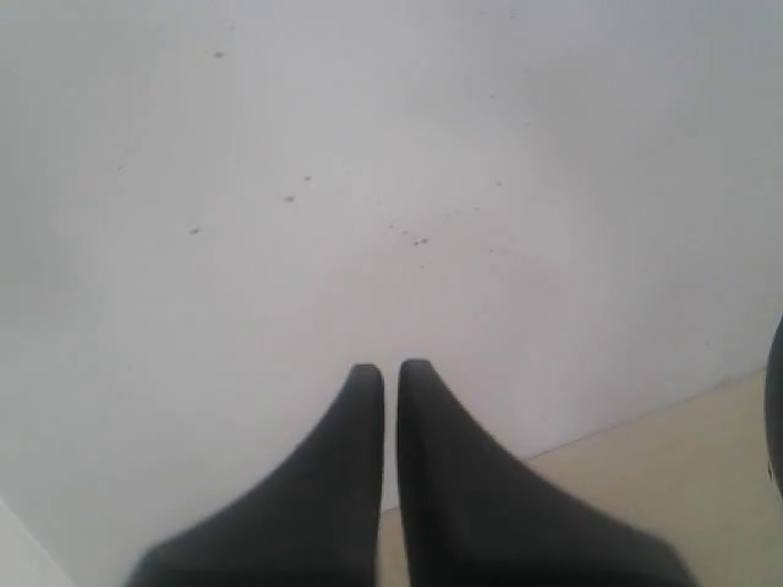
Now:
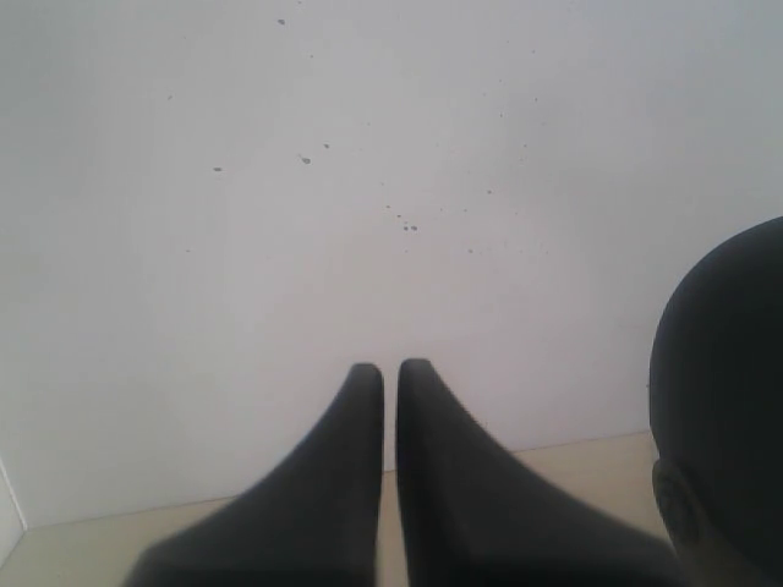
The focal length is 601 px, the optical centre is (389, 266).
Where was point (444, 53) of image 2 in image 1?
[417, 43]
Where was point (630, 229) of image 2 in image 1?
[658, 188]
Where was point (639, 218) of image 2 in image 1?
[665, 174]
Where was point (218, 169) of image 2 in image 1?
[195, 231]
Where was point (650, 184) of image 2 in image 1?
[672, 135]
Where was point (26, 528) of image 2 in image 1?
out of view
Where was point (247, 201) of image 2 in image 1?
[235, 255]
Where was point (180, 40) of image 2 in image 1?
[116, 98]
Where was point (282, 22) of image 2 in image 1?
[220, 54]
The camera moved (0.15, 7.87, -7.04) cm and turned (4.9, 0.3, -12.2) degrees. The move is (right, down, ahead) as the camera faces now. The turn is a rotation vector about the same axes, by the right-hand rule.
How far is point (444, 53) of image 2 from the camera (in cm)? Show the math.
In image 1: (417, 43)
Lens distortion: small
With the camera's turn undone = (417, 43) rotated by (-4.9, -0.3, 12.2) degrees = (453, 110)
Disparity in y = 110 − 53 = 57 px
Pixels from centre = 110 − 266 = -156 px
Depth = (focal length × move down − pixels from centre × move ahead) ÷ disparity = (601 × 7.87 − (-156) × (-7.04)) ÷ 57 = (4729.87 − 1098.24) ÷ 57 = 3631.63 ÷ 57 = 63.7 cm
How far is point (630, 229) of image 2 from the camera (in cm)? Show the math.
In image 1: (658, 188)
Lens distortion: small
With the camera's turn undone = (658, 188) rotated by (-4.9, -0.3, 12.2) degrees = (658, 297)
Disparity in y = 297 − 229 = 68 px
Pixels from centre = 297 − 266 = 31 px
Depth = (focal length × move down − pixels from centre × move ahead) ÷ disparity = (601 × 7.87 − 31 × (-7.04)) ÷ 68 = (4729.87 − (-218.24)) ÷ 68 = 4948.11 ÷ 68 = 72.8 cm
